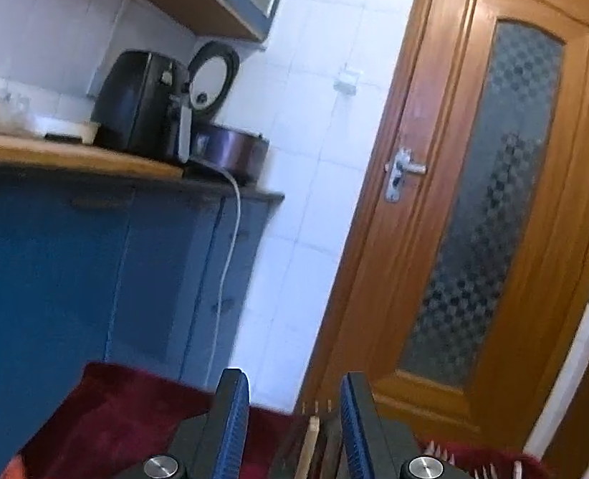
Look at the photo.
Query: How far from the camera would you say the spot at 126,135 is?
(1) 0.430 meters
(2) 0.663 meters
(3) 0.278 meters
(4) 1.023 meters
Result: (4) 1.023 meters
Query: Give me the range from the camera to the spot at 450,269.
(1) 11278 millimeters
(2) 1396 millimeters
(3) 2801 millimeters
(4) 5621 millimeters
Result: (2) 1396 millimeters
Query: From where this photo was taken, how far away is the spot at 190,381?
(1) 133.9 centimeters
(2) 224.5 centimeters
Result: (1) 133.9 centimeters
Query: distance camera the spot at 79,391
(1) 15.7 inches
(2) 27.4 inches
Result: (1) 15.7 inches
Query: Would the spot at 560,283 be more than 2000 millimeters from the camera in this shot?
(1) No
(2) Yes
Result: (1) No
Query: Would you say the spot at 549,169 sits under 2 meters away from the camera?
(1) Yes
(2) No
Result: (1) Yes
